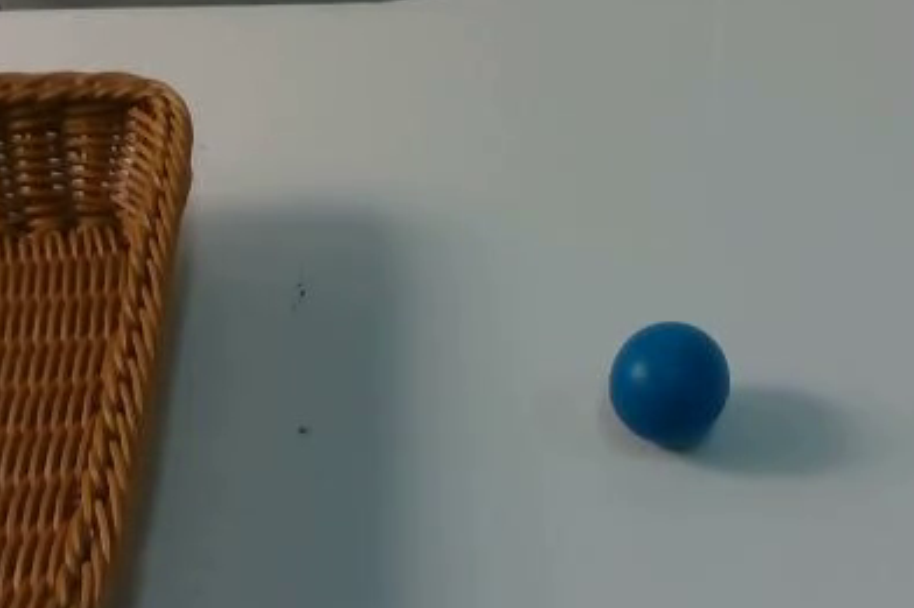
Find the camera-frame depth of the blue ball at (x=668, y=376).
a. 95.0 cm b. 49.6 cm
b
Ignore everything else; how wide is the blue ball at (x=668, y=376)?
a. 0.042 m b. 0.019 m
a
